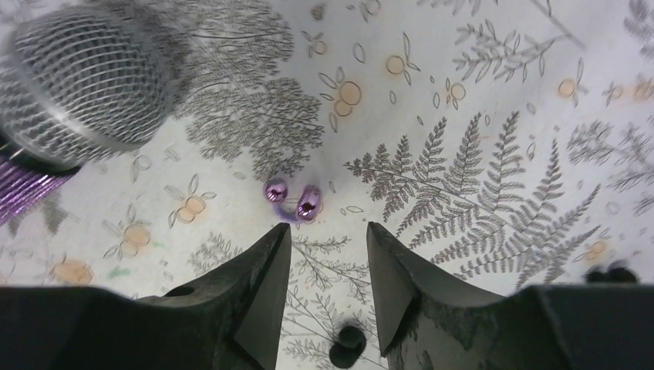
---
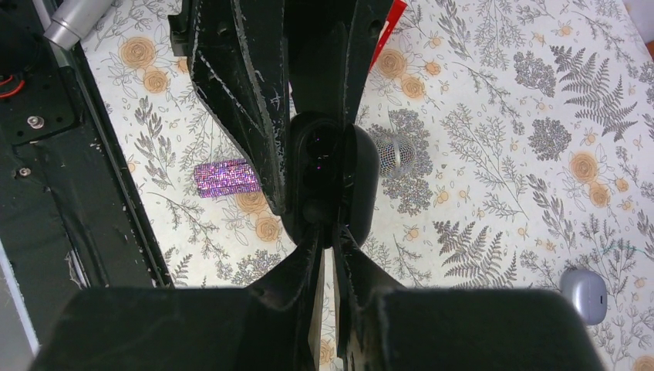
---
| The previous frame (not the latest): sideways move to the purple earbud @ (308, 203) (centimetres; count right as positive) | -1 |
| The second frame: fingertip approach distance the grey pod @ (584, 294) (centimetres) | 7 |
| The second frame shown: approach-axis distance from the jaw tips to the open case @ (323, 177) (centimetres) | 2 |
